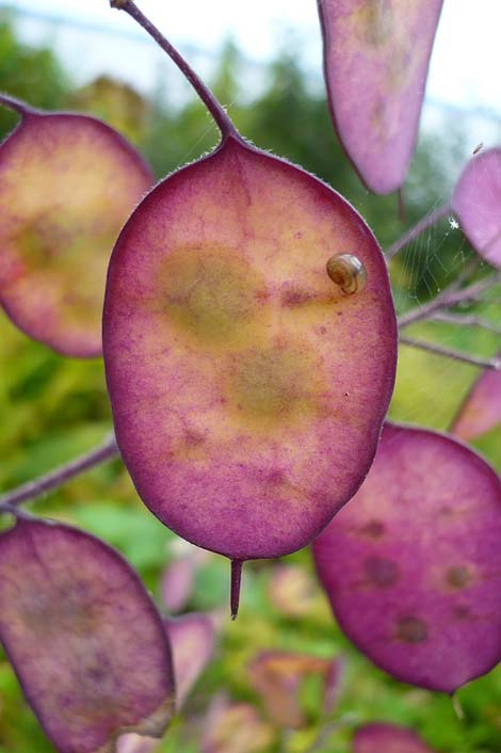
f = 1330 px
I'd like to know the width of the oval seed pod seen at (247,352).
3.0cm
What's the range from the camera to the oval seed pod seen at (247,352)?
14.1cm
